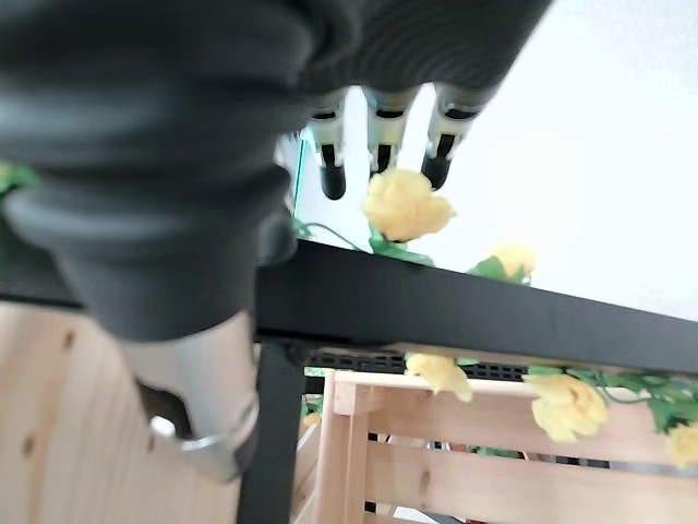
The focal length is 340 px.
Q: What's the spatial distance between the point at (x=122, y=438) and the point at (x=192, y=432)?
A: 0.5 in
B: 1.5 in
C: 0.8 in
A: B
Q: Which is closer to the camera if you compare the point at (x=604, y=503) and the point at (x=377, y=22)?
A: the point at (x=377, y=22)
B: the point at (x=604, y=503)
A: A
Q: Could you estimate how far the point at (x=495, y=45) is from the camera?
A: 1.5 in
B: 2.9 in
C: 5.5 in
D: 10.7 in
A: B
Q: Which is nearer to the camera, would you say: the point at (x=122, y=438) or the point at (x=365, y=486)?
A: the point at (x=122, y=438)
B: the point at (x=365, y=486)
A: A
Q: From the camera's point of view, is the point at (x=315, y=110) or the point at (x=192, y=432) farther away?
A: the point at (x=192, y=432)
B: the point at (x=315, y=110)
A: B
